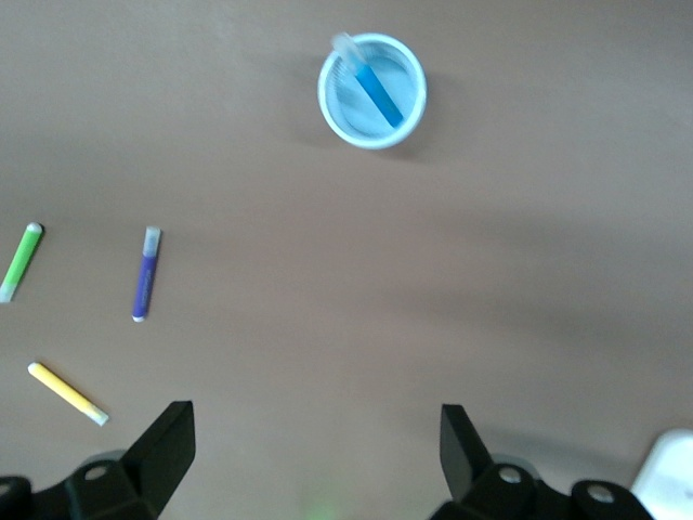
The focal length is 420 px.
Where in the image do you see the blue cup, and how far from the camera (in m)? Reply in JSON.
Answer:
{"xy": [336, 119], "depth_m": 0.386}

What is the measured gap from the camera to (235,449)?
2.037 feet

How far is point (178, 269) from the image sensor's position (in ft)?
1.752

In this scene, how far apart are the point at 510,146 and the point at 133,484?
1.476 ft

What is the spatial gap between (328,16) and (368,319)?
0.343m

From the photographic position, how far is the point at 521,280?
0.497 metres

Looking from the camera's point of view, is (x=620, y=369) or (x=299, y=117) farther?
(x=620, y=369)

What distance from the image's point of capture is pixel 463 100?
44.0cm

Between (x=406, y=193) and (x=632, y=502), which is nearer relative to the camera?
(x=632, y=502)

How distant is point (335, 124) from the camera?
36.8 cm

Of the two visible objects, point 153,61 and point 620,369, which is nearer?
point 153,61

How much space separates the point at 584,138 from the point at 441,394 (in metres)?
0.353

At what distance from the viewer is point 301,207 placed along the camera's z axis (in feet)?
1.618

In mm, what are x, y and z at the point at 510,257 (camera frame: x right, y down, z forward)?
(189, -5, 489)

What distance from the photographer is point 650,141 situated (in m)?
0.435

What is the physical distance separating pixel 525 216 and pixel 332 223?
0.220 metres

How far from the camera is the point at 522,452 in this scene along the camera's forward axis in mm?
575

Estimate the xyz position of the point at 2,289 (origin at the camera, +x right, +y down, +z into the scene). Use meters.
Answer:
(-0.467, 0.038, 0.560)
